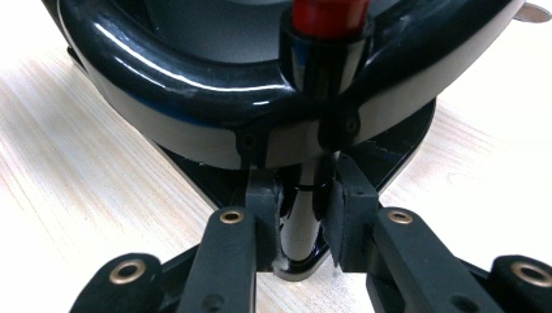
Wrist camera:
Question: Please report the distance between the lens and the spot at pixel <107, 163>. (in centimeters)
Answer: 17.8 cm.

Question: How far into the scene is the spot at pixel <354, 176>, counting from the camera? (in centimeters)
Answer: 8.2 cm.

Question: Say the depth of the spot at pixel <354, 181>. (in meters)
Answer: 0.079 m.

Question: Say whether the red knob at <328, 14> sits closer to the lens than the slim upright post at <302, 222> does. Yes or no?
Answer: Yes.

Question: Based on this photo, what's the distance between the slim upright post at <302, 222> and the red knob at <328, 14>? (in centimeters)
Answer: 6.2 cm.

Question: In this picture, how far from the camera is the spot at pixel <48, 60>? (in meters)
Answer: 0.248 m.

